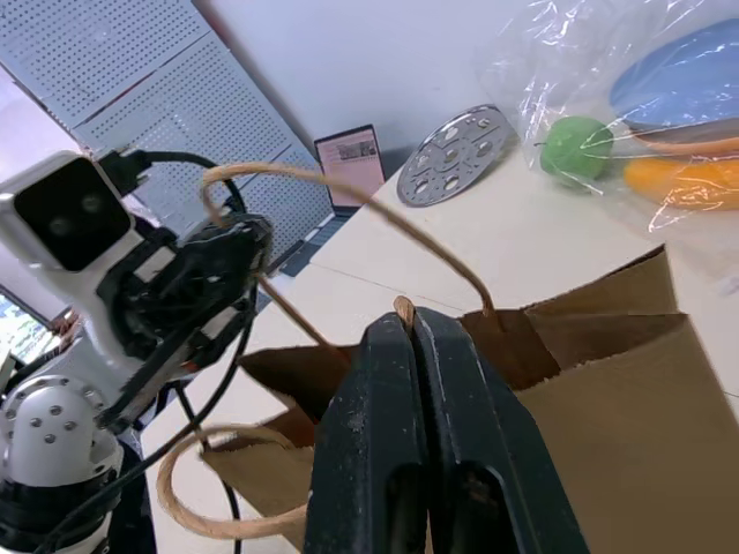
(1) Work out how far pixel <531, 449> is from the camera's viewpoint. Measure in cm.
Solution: 6.2 cm.
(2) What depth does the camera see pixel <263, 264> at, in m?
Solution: 0.196 m.
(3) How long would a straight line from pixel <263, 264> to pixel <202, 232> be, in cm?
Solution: 3.3 cm.
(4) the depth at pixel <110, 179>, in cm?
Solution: 20.7 cm.
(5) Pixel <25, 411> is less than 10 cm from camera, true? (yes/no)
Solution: No.
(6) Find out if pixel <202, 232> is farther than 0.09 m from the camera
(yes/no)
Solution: Yes.
